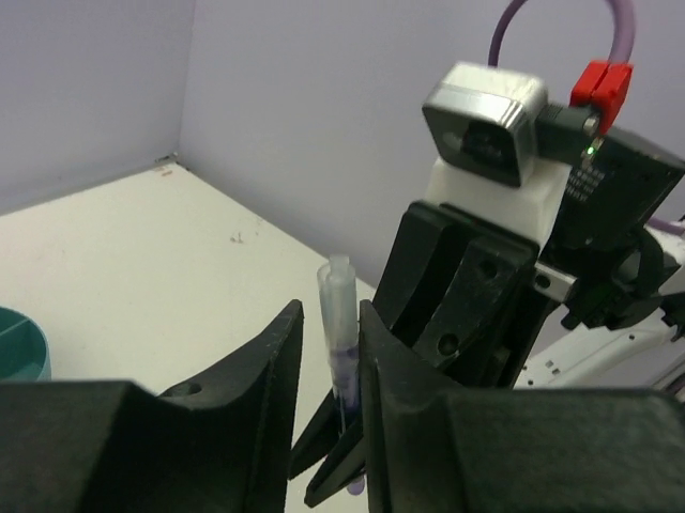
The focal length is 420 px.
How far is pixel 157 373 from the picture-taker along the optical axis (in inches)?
20.60

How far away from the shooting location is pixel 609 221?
0.209m

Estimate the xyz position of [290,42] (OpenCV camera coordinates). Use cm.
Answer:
(-10.3, -38.4, 73.0)

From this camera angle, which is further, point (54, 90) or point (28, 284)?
point (54, 90)

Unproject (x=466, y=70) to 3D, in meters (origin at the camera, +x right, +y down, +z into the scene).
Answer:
(0.044, -0.072, 0.158)

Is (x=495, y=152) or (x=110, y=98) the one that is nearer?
(x=495, y=152)

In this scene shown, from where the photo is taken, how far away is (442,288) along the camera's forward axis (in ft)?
0.593

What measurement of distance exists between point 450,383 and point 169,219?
764 millimetres

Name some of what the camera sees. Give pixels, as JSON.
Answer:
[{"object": "clear cap", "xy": [336, 310]}]

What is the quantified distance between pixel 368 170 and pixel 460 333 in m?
0.632

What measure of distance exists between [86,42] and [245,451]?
0.785 metres

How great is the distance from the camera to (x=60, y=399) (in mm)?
34

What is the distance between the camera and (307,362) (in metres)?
0.618

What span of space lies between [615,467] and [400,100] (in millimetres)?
716

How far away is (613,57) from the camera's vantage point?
0.157 m

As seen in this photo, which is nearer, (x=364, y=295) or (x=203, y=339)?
(x=203, y=339)

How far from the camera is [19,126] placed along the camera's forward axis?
62.3 centimetres

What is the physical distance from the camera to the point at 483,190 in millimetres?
178
